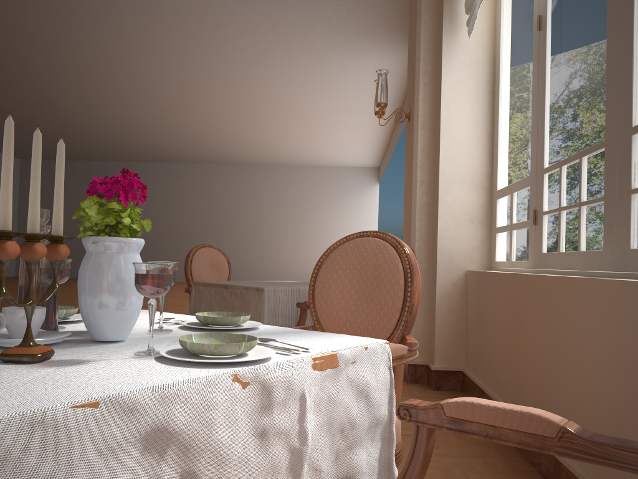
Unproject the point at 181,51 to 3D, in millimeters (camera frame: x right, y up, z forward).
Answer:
(-2123, 3007, 8537)

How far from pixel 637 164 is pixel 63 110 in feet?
41.8

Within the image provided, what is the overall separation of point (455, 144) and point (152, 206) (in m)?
16.3

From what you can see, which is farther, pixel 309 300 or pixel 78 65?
pixel 78 65

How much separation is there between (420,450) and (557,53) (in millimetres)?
2317

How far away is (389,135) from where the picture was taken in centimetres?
1371

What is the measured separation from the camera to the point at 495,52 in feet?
12.0

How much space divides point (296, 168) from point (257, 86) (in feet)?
27.2

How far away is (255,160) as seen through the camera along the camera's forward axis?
17752 millimetres

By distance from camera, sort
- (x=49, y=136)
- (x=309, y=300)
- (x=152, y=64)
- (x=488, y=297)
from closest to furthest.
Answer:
1. (x=309, y=300)
2. (x=488, y=297)
3. (x=152, y=64)
4. (x=49, y=136)

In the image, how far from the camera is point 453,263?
366 cm

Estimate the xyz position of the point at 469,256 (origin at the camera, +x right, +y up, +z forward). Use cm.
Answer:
(100, -6, 366)

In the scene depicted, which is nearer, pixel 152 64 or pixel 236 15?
pixel 236 15

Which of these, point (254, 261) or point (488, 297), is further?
point (254, 261)

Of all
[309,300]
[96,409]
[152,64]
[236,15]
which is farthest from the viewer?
[152,64]

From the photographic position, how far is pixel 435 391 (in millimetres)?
3607

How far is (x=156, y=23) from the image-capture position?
753cm

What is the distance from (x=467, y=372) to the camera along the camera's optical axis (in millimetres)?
3465

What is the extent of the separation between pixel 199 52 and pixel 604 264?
7750 millimetres

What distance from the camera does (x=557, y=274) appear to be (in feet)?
8.18

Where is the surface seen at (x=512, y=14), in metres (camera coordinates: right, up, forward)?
(1.17, 1.41, 3.35)

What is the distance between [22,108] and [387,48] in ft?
28.3

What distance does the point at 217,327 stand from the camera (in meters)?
1.15
